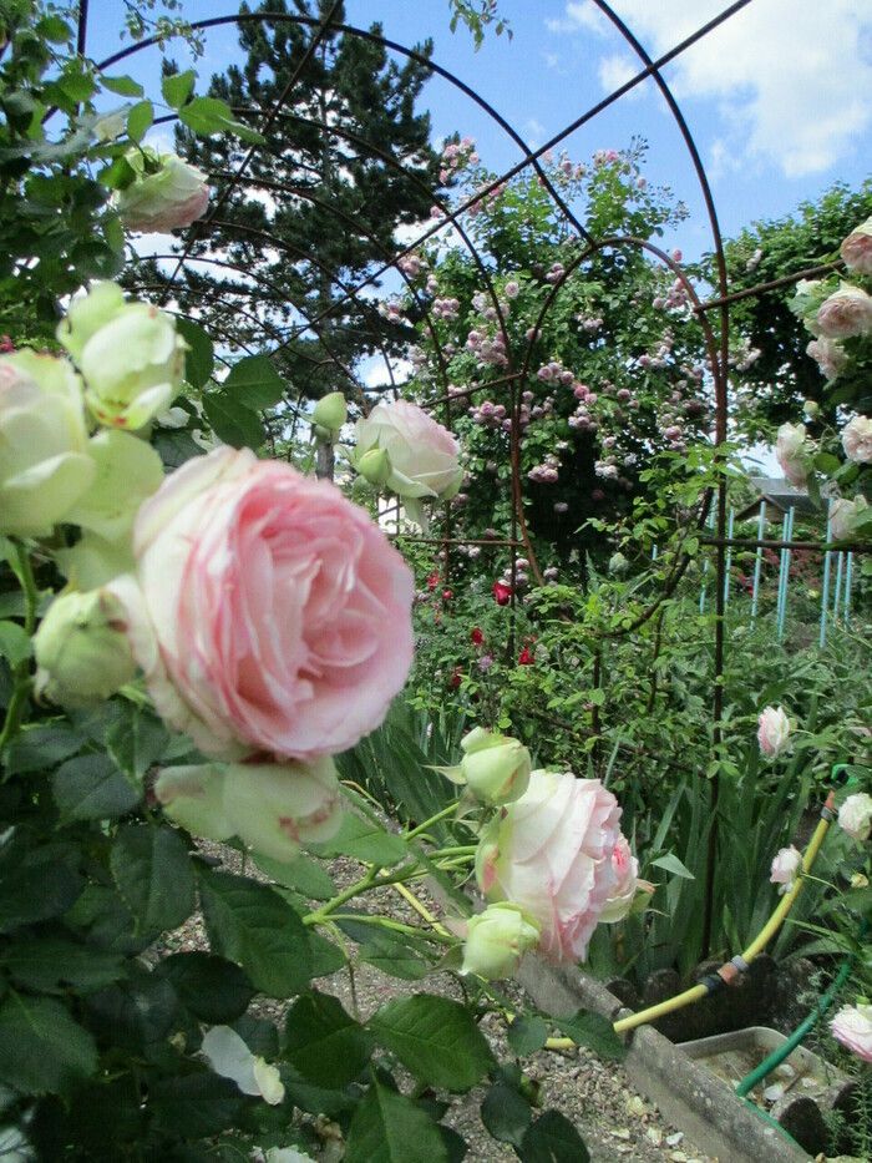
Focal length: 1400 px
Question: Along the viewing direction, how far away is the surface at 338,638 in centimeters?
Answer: From where the picture was taken, the surface at 338,638 is about 44.5 cm away.

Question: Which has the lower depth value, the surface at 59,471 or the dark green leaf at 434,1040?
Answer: Of the surface at 59,471 and the dark green leaf at 434,1040, nearest the camera position is the surface at 59,471.

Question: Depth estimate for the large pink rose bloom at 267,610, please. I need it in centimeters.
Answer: The camera is separated from the large pink rose bloom at 267,610 by 42.3 cm.

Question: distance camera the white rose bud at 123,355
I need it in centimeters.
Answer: Seen from the camera, the white rose bud at 123,355 lies at a depth of 45.3 cm.

